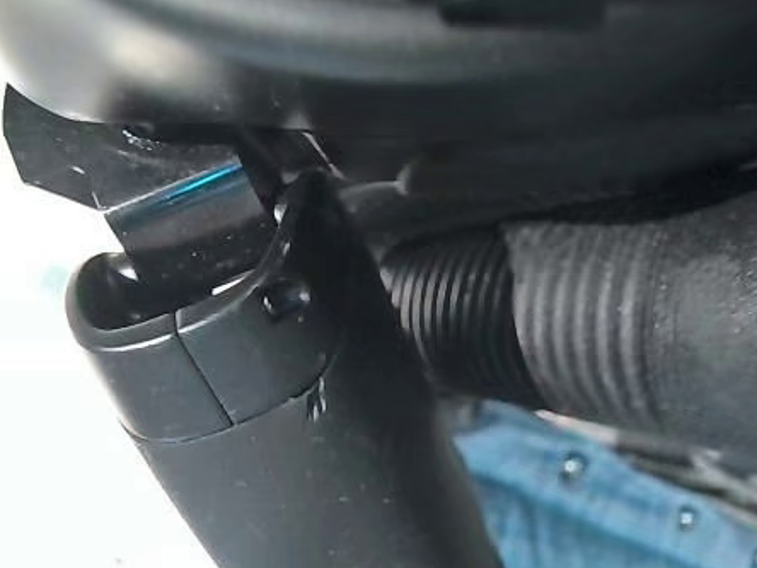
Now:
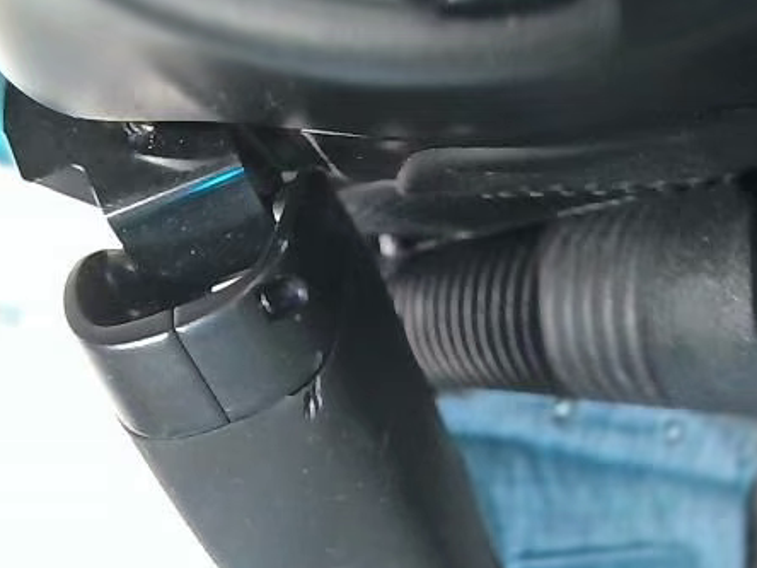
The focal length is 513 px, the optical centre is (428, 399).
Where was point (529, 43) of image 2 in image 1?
moved
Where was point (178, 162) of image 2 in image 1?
moved
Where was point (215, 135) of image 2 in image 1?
on the gripper
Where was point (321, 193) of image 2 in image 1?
on the gripper
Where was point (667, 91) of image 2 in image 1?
on the gripper
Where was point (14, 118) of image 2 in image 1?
on the gripper
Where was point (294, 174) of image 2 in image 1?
on the gripper
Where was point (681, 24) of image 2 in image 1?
on the gripper
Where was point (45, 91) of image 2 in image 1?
on the gripper
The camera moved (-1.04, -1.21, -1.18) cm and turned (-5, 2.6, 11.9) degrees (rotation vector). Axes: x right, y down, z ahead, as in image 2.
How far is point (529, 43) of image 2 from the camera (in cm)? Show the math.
Same point in image 1: it moved, so can't triangulate
Depth by eye ≈ 4.1 cm
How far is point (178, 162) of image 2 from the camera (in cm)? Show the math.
Same point in image 1: it moved, so can't triangulate
Depth by eye ≈ 5.2 cm
